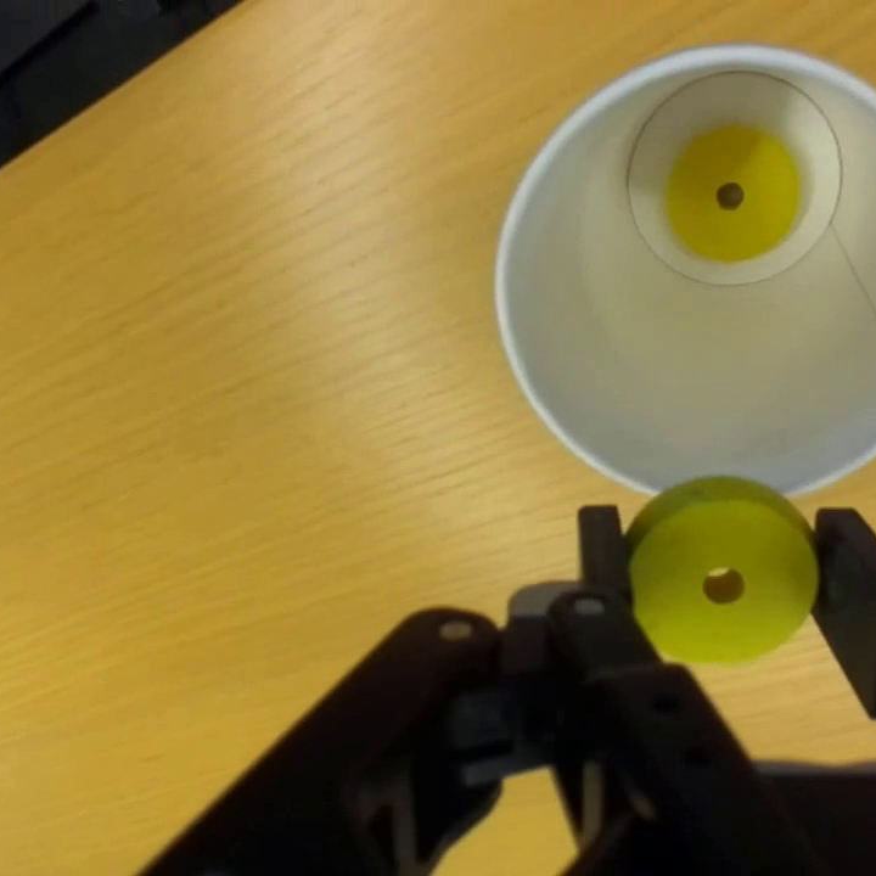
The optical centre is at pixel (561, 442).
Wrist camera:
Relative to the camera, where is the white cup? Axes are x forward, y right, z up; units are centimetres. (23.9, 4.9, 2.1)
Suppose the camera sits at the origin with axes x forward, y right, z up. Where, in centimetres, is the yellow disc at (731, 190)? (26.0, 4.9, 7.3)
